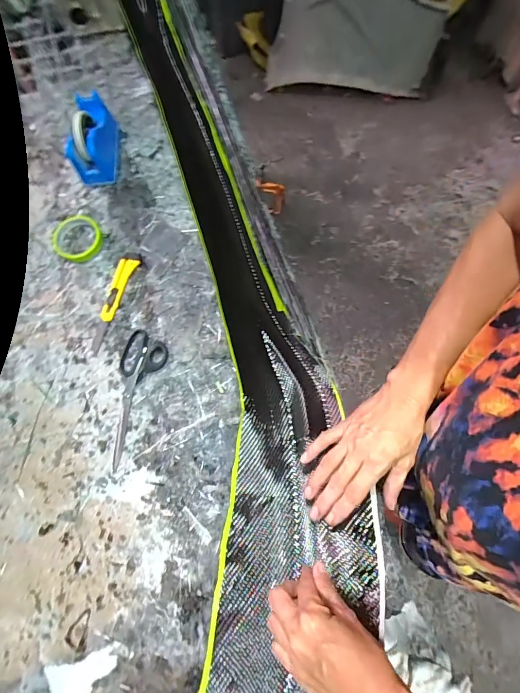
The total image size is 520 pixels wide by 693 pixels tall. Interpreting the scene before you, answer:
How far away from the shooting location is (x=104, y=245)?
74.6cm

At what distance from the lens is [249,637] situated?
0.391 m

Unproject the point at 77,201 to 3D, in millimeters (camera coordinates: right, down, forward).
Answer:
(-384, -305, 769)

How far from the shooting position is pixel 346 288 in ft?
5.102

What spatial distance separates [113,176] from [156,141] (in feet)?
0.429

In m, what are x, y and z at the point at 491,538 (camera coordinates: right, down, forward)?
(0.196, 0.163, 0.311)

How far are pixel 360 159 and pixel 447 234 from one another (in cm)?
56.7

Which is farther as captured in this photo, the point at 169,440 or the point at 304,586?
the point at 169,440

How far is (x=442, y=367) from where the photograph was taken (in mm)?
393

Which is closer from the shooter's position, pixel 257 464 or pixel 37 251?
pixel 257 464

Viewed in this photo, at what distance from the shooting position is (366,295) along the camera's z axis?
154.6 centimetres

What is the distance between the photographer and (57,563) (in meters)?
0.570

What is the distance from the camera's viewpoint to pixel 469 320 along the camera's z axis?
0.383m

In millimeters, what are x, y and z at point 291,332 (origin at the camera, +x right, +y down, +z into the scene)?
(51, -23, 600)

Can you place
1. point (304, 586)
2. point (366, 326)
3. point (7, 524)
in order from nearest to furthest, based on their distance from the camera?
point (304, 586), point (7, 524), point (366, 326)

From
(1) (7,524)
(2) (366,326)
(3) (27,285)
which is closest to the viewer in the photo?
(1) (7,524)

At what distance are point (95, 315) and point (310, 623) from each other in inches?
23.72

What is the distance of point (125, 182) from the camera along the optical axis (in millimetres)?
788

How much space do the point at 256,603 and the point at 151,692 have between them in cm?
27.7

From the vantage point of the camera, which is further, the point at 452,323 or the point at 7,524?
the point at 7,524

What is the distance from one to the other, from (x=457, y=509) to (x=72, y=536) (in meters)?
0.563

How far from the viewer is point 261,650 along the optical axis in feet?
1.251

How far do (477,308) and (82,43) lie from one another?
44.47 inches
